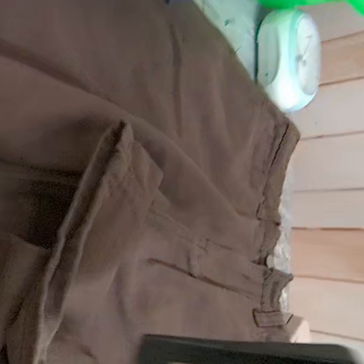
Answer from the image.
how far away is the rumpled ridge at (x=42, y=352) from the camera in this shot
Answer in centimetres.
approx. 19cm
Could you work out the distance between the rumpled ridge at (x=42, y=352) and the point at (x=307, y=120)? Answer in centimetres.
approx. 61cm
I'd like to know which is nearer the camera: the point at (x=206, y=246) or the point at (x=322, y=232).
the point at (x=206, y=246)
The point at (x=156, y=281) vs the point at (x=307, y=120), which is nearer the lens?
the point at (x=156, y=281)
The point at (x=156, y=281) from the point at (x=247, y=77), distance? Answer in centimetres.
approx. 24cm
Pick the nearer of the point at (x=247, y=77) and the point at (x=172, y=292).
the point at (x=172, y=292)
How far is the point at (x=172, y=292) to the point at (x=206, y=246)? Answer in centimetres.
approx. 7cm
